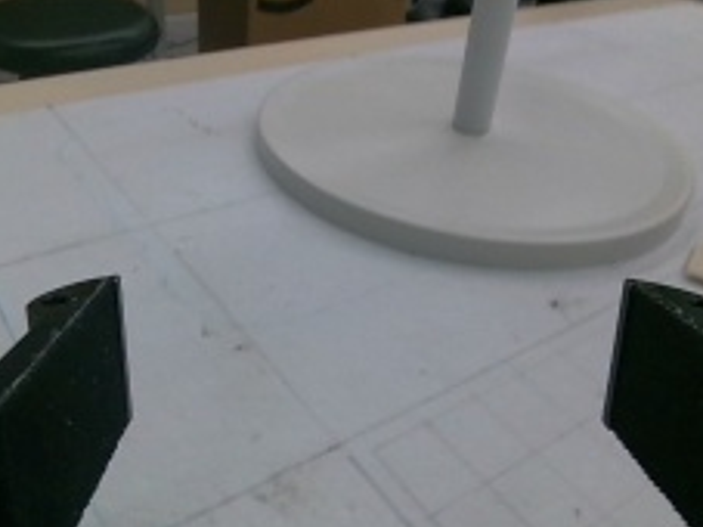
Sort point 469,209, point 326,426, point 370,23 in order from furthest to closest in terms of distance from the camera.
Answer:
point 370,23 → point 469,209 → point 326,426

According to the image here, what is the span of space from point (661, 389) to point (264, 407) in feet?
0.392

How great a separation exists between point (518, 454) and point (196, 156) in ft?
0.649

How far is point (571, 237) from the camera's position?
26.5 centimetres

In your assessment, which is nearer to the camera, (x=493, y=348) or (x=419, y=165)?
(x=493, y=348)

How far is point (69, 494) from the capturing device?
7.8 cm

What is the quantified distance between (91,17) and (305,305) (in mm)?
1048

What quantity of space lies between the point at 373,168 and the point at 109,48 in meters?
0.891

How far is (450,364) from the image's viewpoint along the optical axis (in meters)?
0.215

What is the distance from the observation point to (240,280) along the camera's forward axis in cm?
23.8

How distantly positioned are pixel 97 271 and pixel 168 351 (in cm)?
5.1

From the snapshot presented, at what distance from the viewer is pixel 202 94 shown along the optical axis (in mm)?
370

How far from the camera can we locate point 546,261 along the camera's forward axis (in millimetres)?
262

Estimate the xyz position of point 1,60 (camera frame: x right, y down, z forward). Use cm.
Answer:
(-53.6, -31.1, 99.9)

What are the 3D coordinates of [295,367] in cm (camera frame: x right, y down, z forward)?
(-1.7, 3.2, 20.6)

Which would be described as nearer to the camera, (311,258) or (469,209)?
(311,258)

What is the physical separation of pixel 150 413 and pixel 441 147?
0.193 m

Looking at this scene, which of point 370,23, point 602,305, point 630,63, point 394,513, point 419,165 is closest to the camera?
point 394,513

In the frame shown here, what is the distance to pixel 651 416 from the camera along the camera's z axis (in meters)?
0.097

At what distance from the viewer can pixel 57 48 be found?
996 mm

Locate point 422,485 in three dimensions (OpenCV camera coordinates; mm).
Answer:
(18, 58, 176)

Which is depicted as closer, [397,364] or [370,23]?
[397,364]

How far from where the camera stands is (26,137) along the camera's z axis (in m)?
0.307
